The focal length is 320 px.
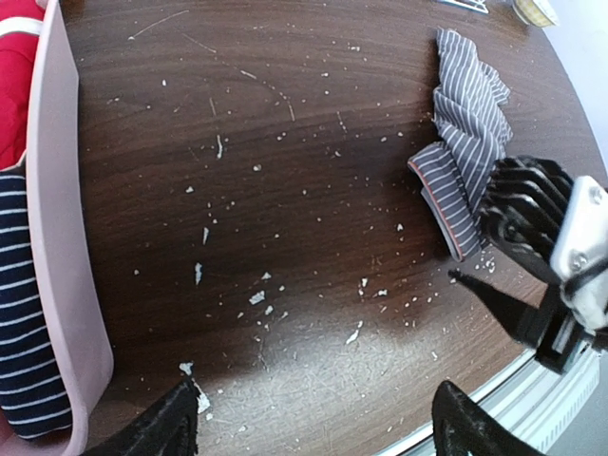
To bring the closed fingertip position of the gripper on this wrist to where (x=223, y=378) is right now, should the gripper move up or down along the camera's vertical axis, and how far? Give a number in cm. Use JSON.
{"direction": "down", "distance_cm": 3.0}

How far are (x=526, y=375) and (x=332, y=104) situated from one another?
1.066ft

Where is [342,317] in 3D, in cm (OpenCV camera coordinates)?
(1.9, 5.2, 20.1)

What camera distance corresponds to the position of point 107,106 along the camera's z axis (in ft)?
0.552

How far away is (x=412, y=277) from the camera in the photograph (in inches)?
8.85

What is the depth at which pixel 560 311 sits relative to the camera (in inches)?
5.10

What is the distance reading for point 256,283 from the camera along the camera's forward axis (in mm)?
185

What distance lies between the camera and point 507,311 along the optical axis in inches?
5.82

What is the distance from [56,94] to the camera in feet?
0.361

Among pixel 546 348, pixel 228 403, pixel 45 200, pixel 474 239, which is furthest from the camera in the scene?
pixel 474 239

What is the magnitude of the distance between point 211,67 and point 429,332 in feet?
0.824

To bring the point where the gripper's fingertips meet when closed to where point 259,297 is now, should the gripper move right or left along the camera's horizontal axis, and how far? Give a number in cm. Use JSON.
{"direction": "left", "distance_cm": 3.2}

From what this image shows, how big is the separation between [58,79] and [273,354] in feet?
0.645

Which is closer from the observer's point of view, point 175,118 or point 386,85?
point 175,118

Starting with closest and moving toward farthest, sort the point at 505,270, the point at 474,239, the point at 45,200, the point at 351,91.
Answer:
the point at 45,200 → the point at 474,239 → the point at 351,91 → the point at 505,270

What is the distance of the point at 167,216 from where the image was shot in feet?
0.569

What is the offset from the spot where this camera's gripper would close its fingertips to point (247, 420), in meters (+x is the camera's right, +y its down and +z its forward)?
(-0.040, 0.058, 0.074)

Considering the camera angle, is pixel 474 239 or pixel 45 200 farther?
pixel 474 239

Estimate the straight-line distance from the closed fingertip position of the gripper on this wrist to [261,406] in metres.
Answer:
0.098

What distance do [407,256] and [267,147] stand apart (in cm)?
12.4

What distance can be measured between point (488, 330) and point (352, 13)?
0.321 metres

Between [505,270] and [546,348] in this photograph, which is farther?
[505,270]

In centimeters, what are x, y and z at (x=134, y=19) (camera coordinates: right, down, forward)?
(-13.9, -16.9, 18.2)

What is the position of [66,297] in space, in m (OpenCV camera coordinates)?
(-0.093, 0.023, 0.095)

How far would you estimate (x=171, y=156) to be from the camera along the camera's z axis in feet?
0.588

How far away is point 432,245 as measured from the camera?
23.6 cm

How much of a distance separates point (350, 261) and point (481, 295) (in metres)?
0.087
